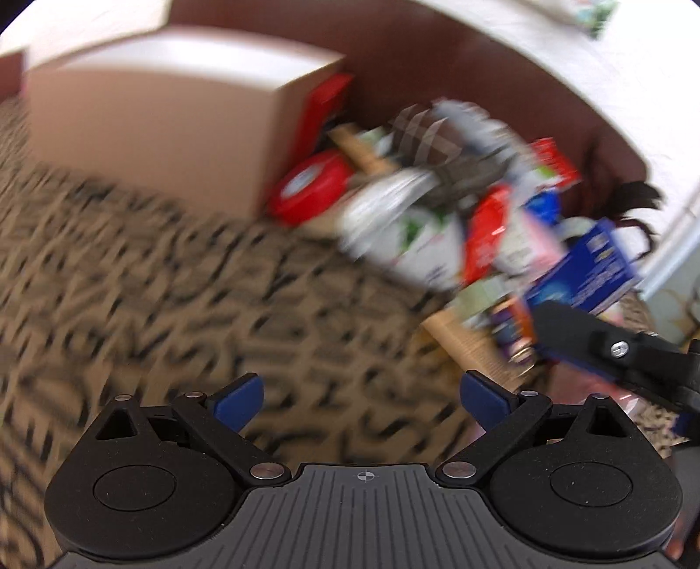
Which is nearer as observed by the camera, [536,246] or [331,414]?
[331,414]

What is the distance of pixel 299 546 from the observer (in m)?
0.041

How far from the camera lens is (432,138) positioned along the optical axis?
29.5 centimetres

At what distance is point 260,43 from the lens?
1.121ft

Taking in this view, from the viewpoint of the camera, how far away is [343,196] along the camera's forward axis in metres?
0.255

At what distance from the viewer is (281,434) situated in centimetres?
16.2

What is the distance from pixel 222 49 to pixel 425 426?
52.6 cm

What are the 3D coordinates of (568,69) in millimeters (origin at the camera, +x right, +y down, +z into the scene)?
(323, -358, 344)

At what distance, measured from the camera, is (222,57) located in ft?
1.150

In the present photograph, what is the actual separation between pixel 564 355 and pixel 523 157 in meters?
0.314

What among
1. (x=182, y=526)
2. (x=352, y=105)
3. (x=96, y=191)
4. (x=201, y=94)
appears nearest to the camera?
(x=182, y=526)

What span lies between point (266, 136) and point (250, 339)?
0.449 feet

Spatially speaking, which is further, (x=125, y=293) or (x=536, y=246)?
(x=536, y=246)

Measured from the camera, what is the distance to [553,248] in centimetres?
33.7

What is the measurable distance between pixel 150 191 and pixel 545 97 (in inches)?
20.47

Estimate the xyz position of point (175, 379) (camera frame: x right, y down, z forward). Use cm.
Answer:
(-10.4, 4.6, 15.6)

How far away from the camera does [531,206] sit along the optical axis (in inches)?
15.33

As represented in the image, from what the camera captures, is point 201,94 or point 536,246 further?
point 536,246

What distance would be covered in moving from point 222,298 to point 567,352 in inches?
7.82

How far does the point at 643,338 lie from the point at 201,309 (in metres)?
0.232

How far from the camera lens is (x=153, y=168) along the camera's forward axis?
216 mm

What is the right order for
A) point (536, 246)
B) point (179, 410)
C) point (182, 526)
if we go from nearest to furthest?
point (182, 526) → point (179, 410) → point (536, 246)

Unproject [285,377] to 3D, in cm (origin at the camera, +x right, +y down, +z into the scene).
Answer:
(-4.6, 4.8, 18.5)
